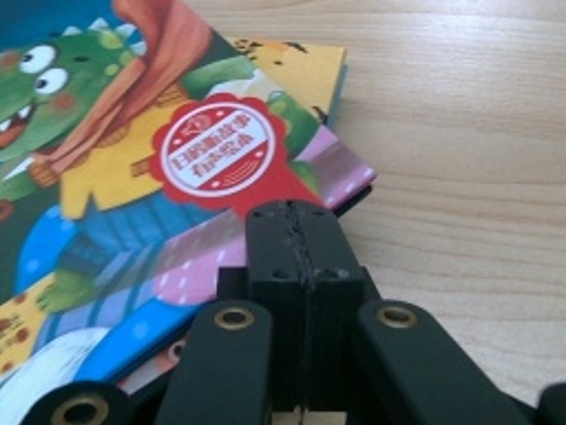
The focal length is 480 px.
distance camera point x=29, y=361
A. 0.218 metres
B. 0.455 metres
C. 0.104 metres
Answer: C.
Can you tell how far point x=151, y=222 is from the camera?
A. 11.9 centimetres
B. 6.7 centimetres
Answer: A.
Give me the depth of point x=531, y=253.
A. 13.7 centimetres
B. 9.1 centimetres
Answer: A.
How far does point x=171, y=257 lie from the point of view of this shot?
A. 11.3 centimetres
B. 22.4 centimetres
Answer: A.
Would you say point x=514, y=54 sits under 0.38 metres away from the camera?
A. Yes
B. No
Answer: A.
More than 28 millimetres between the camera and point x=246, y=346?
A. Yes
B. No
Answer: A.
